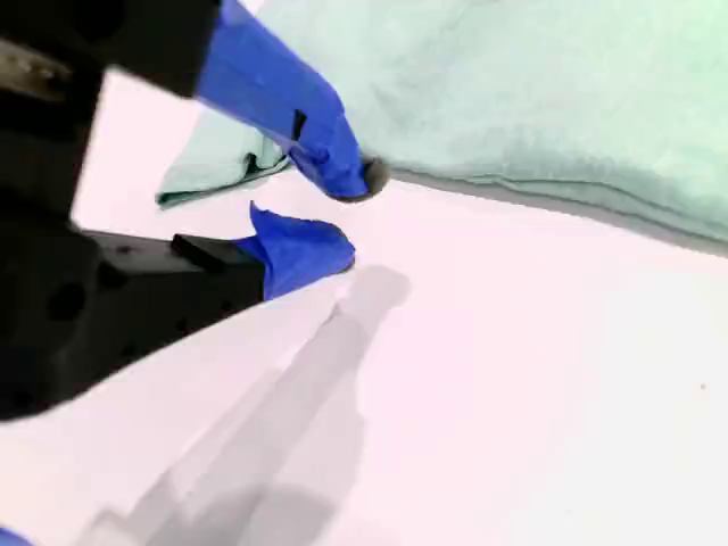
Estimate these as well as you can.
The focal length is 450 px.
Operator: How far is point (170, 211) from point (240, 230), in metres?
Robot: roughly 0.052 m
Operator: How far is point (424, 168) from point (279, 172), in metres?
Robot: roughly 0.063 m
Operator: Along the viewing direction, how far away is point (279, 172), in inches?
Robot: Roughly 6.9 in.
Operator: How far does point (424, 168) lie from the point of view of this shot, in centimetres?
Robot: About 14.0 cm.
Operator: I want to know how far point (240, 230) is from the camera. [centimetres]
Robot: Looks like 16.4 cm.
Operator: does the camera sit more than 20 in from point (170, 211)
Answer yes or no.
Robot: no
